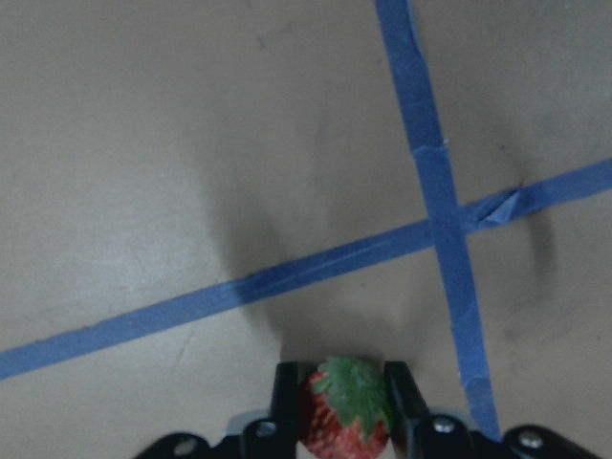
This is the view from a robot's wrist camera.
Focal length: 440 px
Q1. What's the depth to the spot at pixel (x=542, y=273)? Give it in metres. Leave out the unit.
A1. 0.146

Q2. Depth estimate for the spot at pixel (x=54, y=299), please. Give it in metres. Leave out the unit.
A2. 0.139

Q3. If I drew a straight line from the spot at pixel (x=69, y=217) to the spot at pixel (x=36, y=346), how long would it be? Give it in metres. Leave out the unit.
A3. 0.048

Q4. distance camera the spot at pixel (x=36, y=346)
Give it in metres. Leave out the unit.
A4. 0.144

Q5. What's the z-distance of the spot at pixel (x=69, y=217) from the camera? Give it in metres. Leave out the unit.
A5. 0.130

